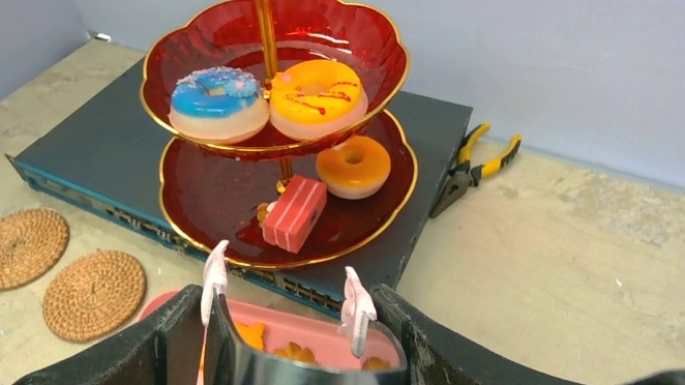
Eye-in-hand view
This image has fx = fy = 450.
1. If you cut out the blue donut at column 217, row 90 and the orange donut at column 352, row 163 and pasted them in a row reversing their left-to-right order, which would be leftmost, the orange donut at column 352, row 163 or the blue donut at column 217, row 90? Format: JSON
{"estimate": "the orange donut"}
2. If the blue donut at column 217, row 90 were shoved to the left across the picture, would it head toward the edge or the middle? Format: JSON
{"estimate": "the edge"}
